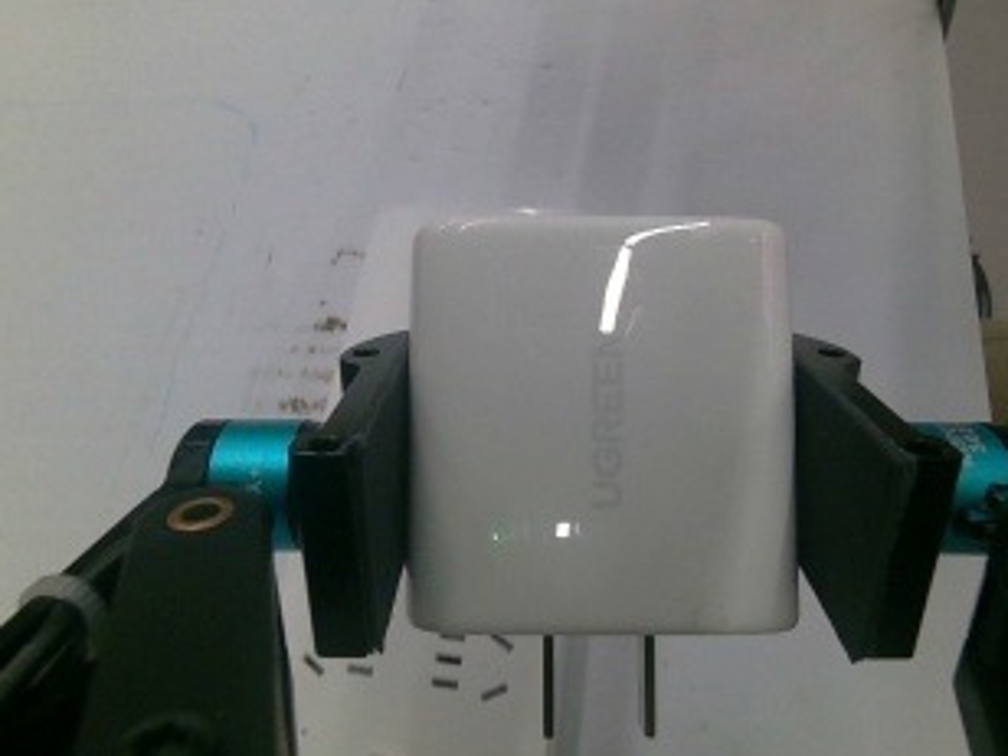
Question: Planning a pinch grasp: is the white charger at (600,332) narrower than the 4 in finger gap?
Answer: yes

Question: Estimate the distance from the camera to the white charger at (600,332). Round it.
Answer: roughly 4 in

